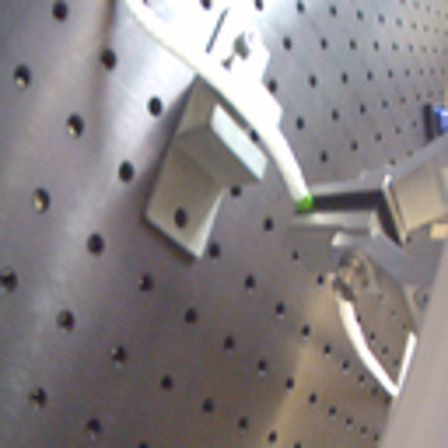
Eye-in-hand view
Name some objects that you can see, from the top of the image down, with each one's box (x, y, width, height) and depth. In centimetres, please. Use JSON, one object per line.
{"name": "silver metal plate", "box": [0, 0, 448, 448], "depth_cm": 13.9}
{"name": "gray metal bracket", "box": [147, 14, 123, 245], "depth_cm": 14.6}

